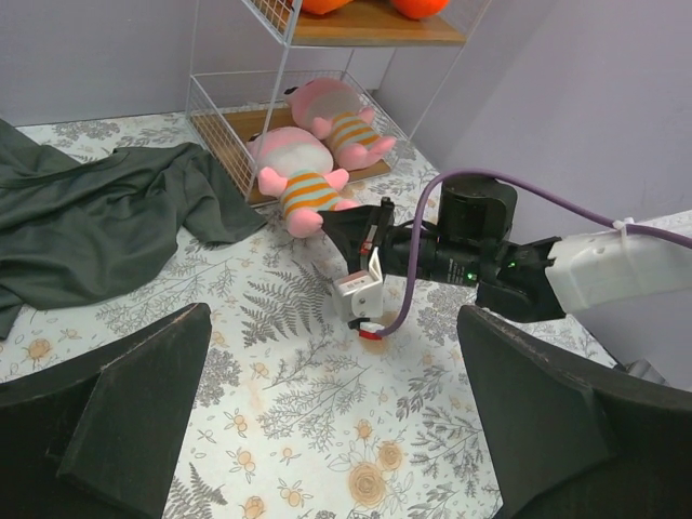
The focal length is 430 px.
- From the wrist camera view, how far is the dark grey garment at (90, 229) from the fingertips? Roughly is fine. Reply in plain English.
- Close to 41 cm.
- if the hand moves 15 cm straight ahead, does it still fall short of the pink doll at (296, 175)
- yes
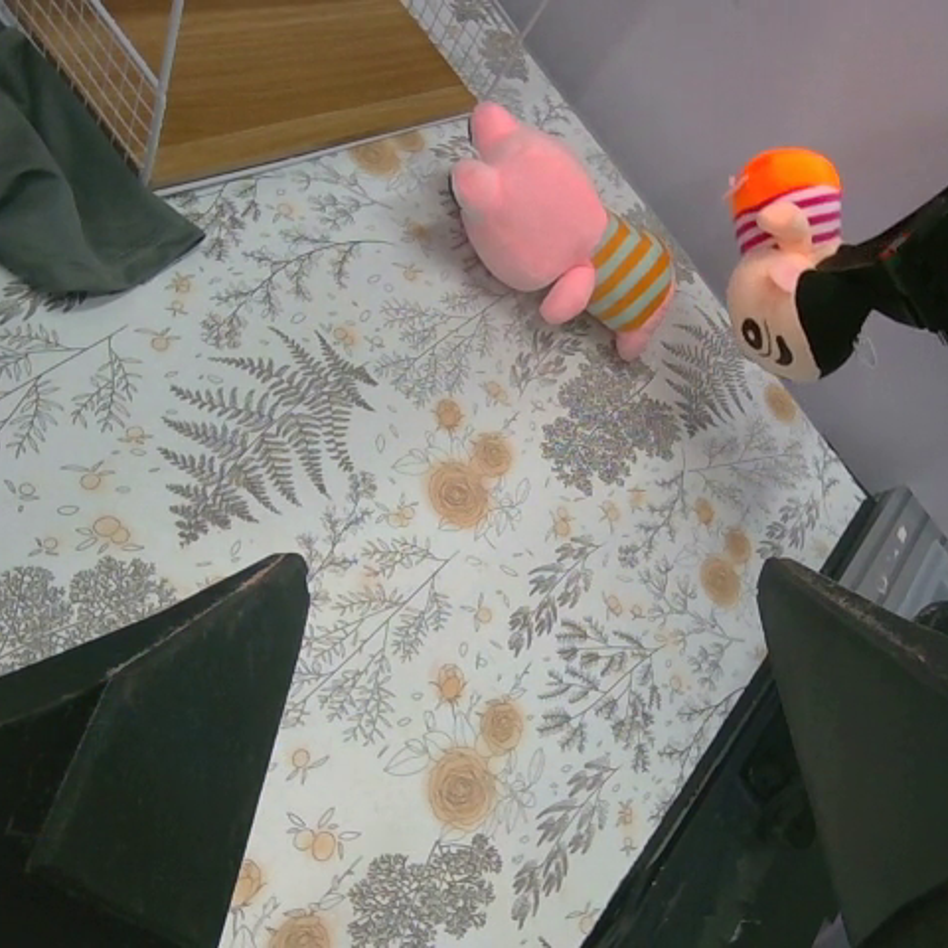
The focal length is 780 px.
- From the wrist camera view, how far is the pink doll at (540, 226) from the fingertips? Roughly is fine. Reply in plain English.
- Close to 42 cm.
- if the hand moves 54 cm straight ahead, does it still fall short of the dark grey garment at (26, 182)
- no
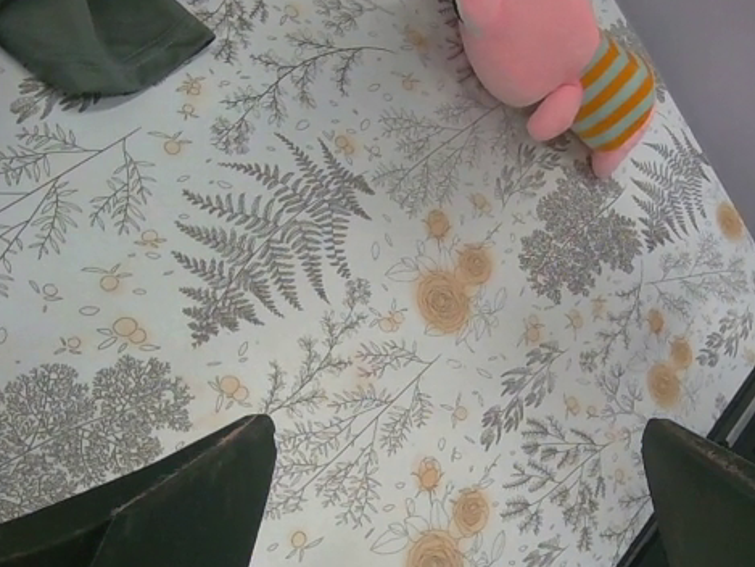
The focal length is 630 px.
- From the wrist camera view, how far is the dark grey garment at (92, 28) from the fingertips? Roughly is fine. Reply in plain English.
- Close to 31 cm.
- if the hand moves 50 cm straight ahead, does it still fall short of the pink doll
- no
